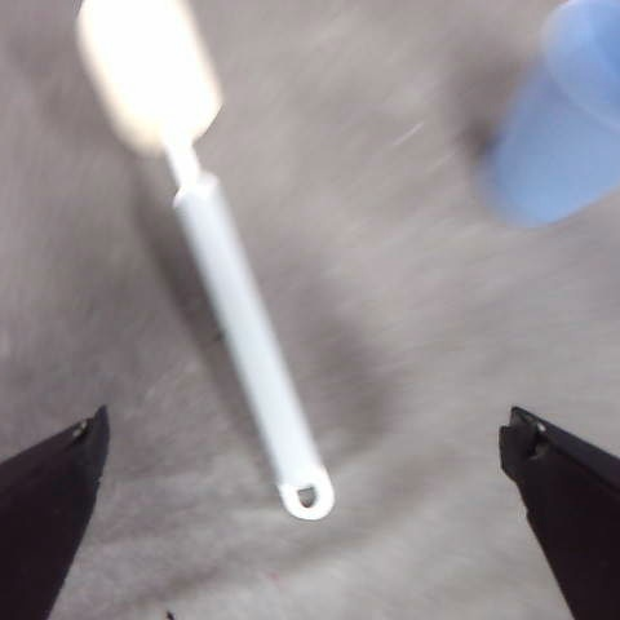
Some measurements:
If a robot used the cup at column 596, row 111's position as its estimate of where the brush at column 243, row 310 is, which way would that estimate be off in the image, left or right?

right

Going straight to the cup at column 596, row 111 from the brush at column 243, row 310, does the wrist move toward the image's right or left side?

right

